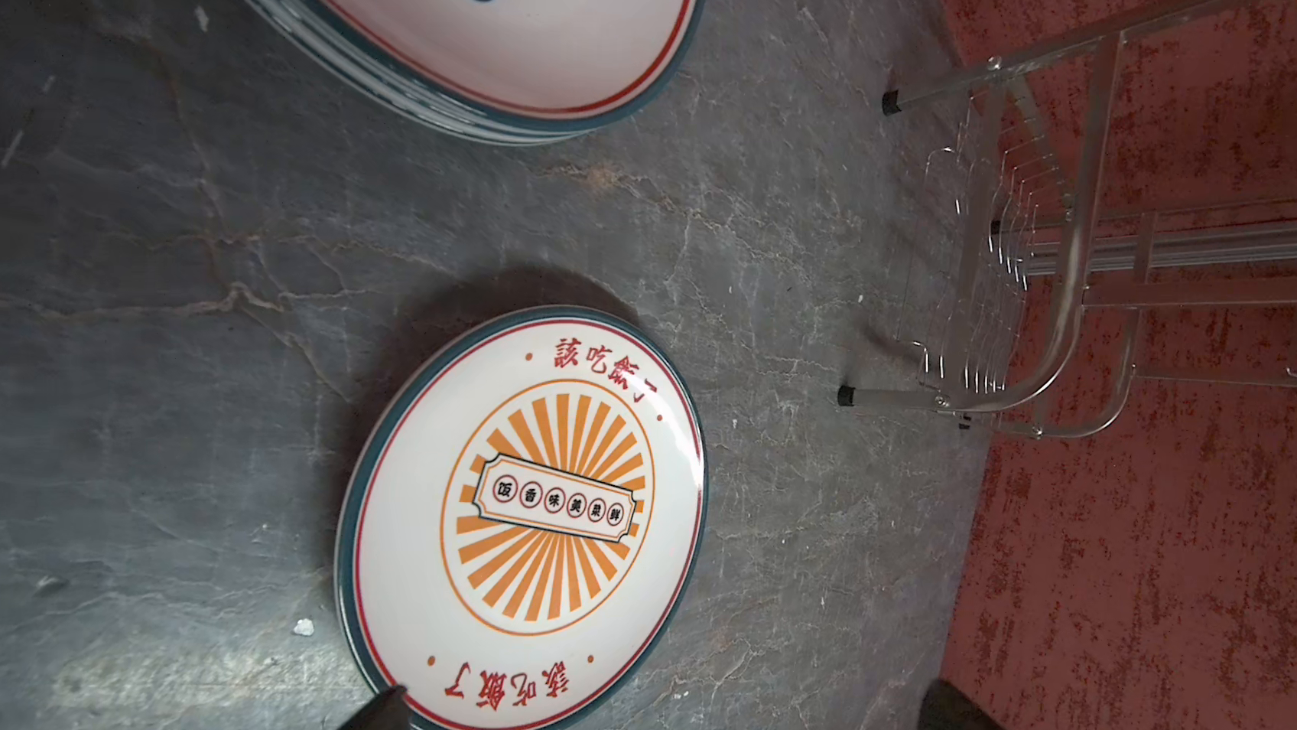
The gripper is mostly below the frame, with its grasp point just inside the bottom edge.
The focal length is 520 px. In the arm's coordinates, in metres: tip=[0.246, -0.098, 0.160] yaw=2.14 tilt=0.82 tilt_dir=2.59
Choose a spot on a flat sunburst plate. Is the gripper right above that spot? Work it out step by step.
Flat sunburst plate: pixel (524, 520)
Going straight down, the gripper lands at: (410, 521)
Offset right in the image ~ 0.048 m
Offset up in the image ~ -0.012 m
Image right, in the arm's axes = (cos(yaw), sin(yaw)) = (cos(2.14), sin(2.14)) = (-0.539, 0.842)
Image up, in the arm's axes = (-sin(yaw), cos(yaw)) = (-0.842, -0.539)
Move = offset right * image right + offset up * image up = 0.048 * (-0.539, 0.842) + (-0.012) * (-0.842, -0.539) = (-0.016, 0.047) m
Target = tip + move = (0.246, -0.098) + (-0.016, 0.047) = (0.230, -0.051) m
Distance to move = sqrt((-0.016)**2 + 0.047**2) = 0.050 m
Lined up (within 0.02 m)? 0.050 >= 0.02, so no
